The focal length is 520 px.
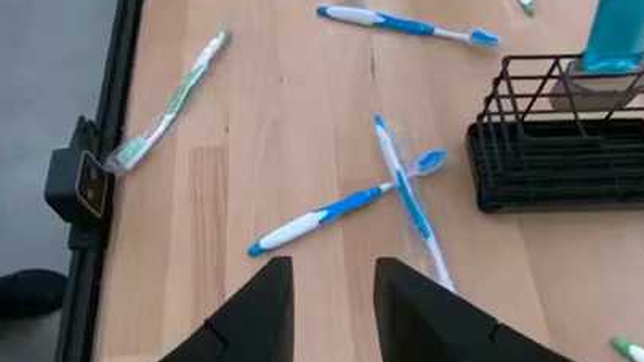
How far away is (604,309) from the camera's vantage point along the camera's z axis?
0.390 metres

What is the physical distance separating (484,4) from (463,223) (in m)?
0.257

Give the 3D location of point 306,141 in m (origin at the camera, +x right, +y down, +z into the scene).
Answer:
(-0.014, -0.035, 0.462)

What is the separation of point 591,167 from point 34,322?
1243 millimetres

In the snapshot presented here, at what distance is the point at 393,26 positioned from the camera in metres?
0.526

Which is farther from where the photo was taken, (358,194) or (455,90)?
(455,90)

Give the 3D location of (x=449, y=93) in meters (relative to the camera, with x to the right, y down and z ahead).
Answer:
(0.117, -0.081, 0.490)

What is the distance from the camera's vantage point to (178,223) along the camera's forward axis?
420 millimetres

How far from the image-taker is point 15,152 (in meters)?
1.443

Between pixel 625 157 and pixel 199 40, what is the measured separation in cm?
40.2

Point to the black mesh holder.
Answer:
(606, 132)

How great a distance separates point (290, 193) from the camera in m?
0.435

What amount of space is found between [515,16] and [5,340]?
49.78 inches

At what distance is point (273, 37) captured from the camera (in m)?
0.524

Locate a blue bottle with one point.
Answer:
[619,16]

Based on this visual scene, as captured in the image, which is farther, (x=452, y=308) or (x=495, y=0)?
(x=495, y=0)

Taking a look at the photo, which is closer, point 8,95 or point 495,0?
point 495,0

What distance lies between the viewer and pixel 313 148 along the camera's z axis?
1.505 feet

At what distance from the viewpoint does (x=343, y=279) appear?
1.306 feet
